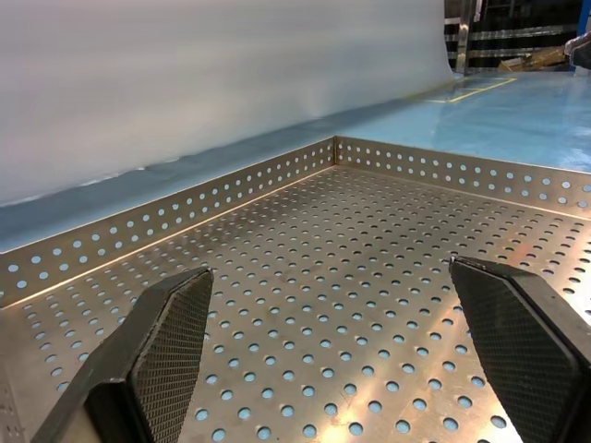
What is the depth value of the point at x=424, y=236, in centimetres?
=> 31.0
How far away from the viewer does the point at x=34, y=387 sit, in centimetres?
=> 20.2
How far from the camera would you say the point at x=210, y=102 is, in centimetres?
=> 61.1
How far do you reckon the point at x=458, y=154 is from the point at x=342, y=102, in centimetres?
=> 50.4
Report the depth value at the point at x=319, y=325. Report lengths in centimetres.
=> 22.9
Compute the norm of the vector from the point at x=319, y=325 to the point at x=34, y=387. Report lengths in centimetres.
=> 16.6
